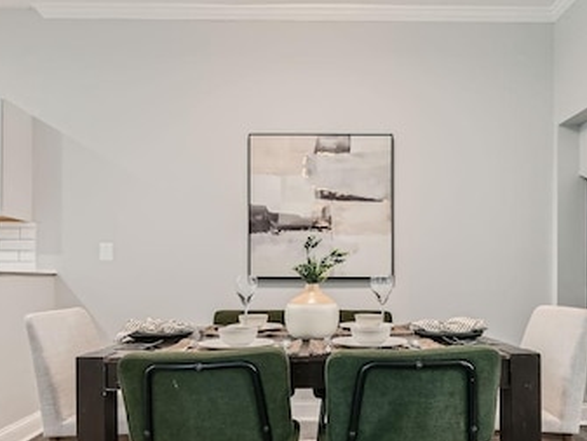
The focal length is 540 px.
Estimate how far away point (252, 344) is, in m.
1.846
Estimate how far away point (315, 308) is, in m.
1.972
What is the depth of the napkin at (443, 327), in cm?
204.9
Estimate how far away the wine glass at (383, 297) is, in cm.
220.3
